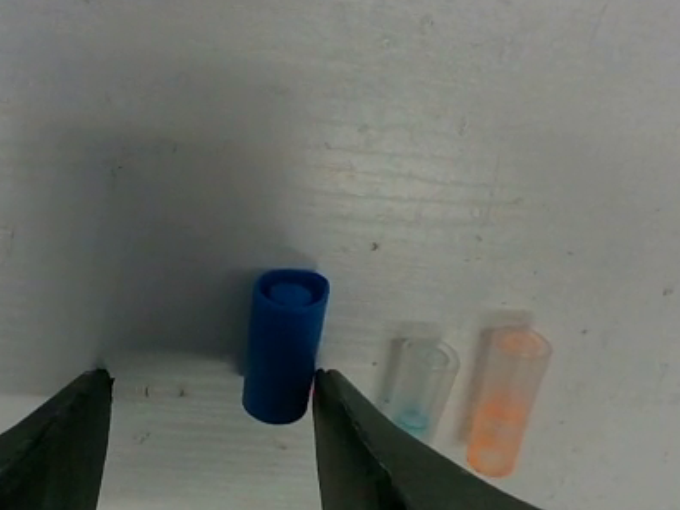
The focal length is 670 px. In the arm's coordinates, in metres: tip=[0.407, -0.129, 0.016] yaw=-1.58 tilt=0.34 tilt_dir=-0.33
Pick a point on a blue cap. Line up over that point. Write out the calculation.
Blue cap: at (291, 296)
Going straight down, the gripper lands at: (219, 369)
Gap right in the image ≈ 0.014 m
Gap up in the image ≈ 0.023 m
Image right, in the arm's axes = (cos(yaw), sin(yaw)) = (cos(-1.58), sin(-1.58)) = (-0.009, -1.000)
Image up, in the arm's axes = (-sin(yaw), cos(yaw)) = (1.000, -0.009)
Move = gap right * image right + gap up * image up = 0.014 * (-0.009, -1.000) + 0.023 * (1.000, -0.009) = (0.023, -0.014) m
New position = tip + move = (0.407, -0.129) + (0.023, -0.014) = (0.430, -0.143) m
Distance to move = sqrt(0.023^2 + (-0.014)^2) = 0.027 m
Lined up before the move (within 0.02 m)? 0.027 >= 0.02, so no
